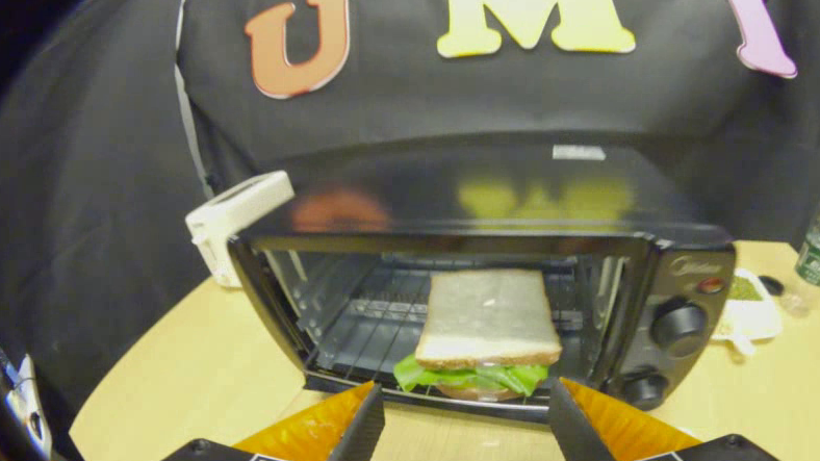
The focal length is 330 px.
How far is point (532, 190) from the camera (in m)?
0.242
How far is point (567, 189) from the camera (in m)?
0.238
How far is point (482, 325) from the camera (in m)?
0.281
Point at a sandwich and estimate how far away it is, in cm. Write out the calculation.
Location: (488, 347)
Edge pixels: (421, 335), (556, 335)
Size in the image = 556 - 421 = 135 px
Actual size ~ 11.2 cm
Distance = focal length * actual size / size in the image = 330 * 11.2 / 135 = 27.4 cm
